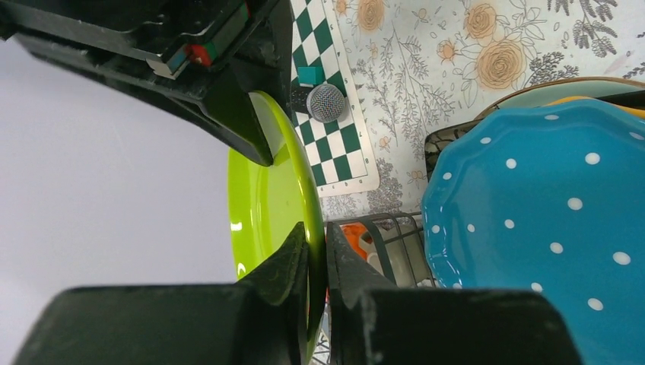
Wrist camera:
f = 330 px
(1) Relative to the gripper, how far over to the left or right is the blue plate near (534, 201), in millimeters? Answer in a sentence.
Solution: In the left-right direction, the blue plate is displaced from the claw by 144 millimeters right.
(2) In the direction the gripper is pointing, how far off is the blue plate, in millimeters? Answer in a sentence.
Solution: Depth-wise, along the approach, the blue plate lies in front of the fingers by 51 millimeters.
